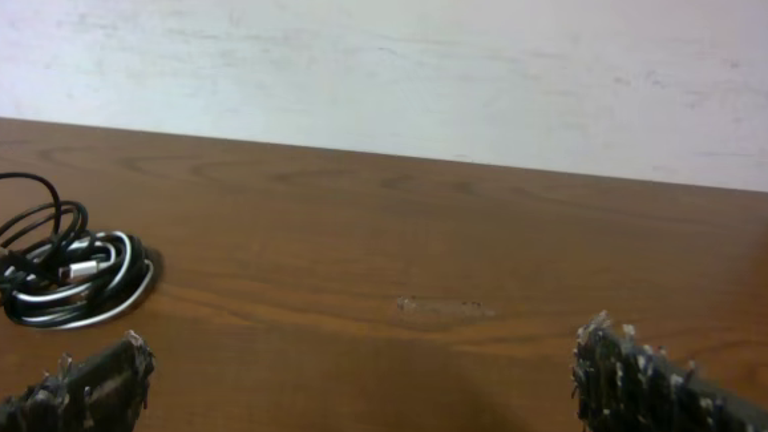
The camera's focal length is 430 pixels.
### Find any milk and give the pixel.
Not in frame.

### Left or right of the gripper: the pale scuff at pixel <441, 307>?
right

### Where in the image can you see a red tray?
Not found.

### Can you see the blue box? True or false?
False.

